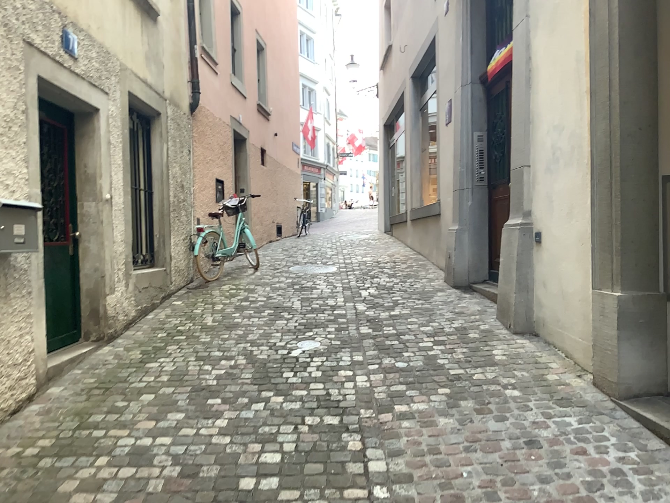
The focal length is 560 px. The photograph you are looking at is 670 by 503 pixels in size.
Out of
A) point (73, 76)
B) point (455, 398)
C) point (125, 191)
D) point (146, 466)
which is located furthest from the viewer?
point (125, 191)

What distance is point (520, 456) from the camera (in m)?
2.56

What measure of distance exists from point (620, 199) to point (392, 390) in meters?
1.71

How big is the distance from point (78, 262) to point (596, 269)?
3.79 meters

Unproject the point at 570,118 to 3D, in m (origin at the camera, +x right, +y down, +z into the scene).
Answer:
(1.60, -0.89, 3.70)

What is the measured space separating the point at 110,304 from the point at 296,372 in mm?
1842

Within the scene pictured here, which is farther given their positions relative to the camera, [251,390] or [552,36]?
[552,36]

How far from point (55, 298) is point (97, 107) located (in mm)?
1552

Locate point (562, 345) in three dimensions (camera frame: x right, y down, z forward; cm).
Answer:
(164, 66, 392)

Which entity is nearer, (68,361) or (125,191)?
(68,361)

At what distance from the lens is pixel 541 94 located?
14.0 feet

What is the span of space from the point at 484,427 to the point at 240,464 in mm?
1240

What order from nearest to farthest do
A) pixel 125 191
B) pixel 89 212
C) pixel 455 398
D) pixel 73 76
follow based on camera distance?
1. pixel 455 398
2. pixel 73 76
3. pixel 89 212
4. pixel 125 191

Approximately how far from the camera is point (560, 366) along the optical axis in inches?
144

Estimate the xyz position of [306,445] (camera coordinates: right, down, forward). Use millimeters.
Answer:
(-115, 955, 2750)

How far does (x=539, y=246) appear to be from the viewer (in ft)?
14.2

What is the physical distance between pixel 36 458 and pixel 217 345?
1867 mm

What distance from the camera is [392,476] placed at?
245 centimetres

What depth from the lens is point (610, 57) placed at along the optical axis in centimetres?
314

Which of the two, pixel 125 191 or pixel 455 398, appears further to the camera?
pixel 125 191

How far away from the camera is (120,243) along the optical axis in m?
4.82

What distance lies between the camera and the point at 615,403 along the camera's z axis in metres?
3.04

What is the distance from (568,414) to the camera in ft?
9.69
